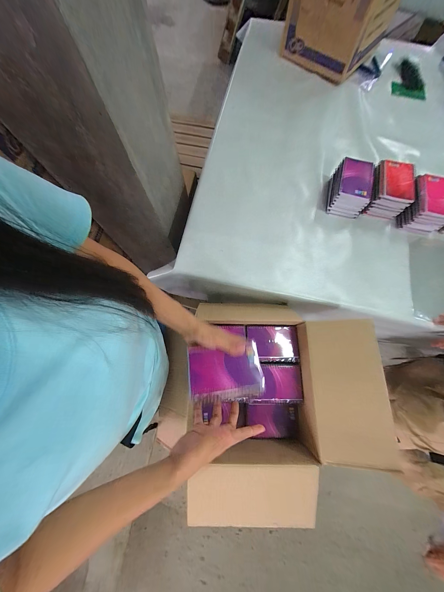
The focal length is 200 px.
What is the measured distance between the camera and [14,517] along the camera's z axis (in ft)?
0.450

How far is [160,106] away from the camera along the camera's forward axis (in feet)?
1.893

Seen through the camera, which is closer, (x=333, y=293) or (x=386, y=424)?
(x=386, y=424)

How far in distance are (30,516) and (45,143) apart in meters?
0.692

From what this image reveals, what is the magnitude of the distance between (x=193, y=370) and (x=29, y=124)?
0.638 meters

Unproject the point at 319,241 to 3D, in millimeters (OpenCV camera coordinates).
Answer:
(299, -166, 630)

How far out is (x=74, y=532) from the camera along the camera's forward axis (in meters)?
0.260

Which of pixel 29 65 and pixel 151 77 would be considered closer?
pixel 29 65

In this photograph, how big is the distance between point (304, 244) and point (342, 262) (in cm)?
12.6

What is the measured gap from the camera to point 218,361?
37.2 centimetres

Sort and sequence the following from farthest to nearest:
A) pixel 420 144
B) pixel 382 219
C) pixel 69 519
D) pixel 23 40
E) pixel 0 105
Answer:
1. pixel 420 144
2. pixel 382 219
3. pixel 0 105
4. pixel 23 40
5. pixel 69 519

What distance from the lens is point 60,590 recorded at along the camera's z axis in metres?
1.239

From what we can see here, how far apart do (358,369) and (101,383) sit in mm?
494

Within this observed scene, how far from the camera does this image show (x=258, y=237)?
61.4cm

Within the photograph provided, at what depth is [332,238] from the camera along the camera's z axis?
0.636 meters

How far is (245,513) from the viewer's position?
0.429 m

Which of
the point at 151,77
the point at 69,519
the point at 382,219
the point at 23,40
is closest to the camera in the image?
the point at 69,519

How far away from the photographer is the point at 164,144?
672mm

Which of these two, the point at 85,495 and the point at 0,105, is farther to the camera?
the point at 0,105

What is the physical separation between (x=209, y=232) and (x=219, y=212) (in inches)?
2.82

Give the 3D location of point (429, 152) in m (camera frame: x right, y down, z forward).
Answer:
(0.834, -0.578, 0.821)

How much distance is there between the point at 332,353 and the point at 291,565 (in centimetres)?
161.5

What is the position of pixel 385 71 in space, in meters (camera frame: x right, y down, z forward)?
(0.746, -1.024, 0.934)
